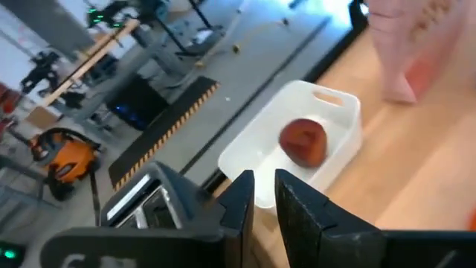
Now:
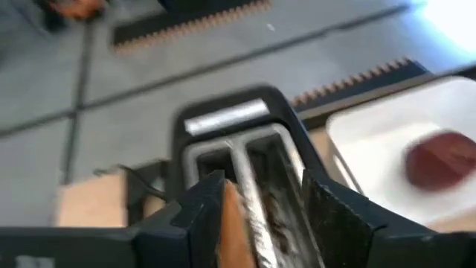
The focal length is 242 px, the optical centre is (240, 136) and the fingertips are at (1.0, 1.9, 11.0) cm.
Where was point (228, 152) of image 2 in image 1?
[131, 218]
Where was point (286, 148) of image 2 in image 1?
[164, 198]
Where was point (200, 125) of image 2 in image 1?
[114, 210]
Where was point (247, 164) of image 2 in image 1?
[141, 221]
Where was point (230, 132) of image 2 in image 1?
[134, 204]
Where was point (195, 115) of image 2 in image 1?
[114, 205]
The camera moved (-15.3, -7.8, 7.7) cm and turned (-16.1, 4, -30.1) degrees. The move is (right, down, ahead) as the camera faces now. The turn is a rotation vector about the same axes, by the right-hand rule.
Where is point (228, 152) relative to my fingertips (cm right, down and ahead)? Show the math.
Match in image 1: (131, 218)
Lens distortion: small
With the camera's turn undone = (131, 218) rotated by (16.1, -4, 30.1) degrees = (103, 82)
Disparity in x = 103 - 228 = -125 px
Pixels from centre = 103 - 240 = -137 px
Depth = (focal length × move right - pixels from centre × move ahead) / disparity = (242 × (-15.3) - (-137) × 7.7) / (-125) = (-3702.6 - (-1054.9)) / (-125) = -2647.7 / (-125) = 21.2 cm
Right of the camera = (x - centre x) × depth / focal length = (228 - 240) × 21.2 / 242 = -1.1 cm
Down from the camera = (y - centre y) × depth / focal length = (152 - 136) × 21.2 / 242 = 1.4 cm
Offset = (right, down, depth) - fingertips = (-1.1, 1.4, 21.2) - (1.0, 1.9, 11.0) = (-2.1, -0.5, 10.2) cm
Is that point where the fingertips would close? no
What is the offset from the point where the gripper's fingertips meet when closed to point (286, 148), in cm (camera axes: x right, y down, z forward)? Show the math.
Match in image 1: (164, 198)
Lens distortion: small
With the camera's turn undone = (164, 198) rotated by (16.1, -4, 30.1) degrees = (143, 81)
Disparity in x = 143 - 286 = -143 px
Pixels from centre = 143 - 240 = -97 px
Depth = (focal length × move right - pixels from centre × move ahead) / disparity = (242 × (-15.3) - (-97) × 7.7) / (-143) = (-3702.6 - (-746.9)) / (-143) = -2955.7 / (-143) = 20.7 cm
Right of the camera = (x - centre x) × depth / focal length = (286 - 240) × 20.7 / 242 = 3.9 cm
Down from the camera = (y - centre y) × depth / focal length = (148 - 136) × 20.7 / 242 = 1.0 cm
Offset = (right, down, depth) - fingertips = (3.9, 1.0, 20.7) - (1.0, 1.9, 11.0) = (2.9, -0.9, 9.7) cm
Is that point where the fingertips would close? no
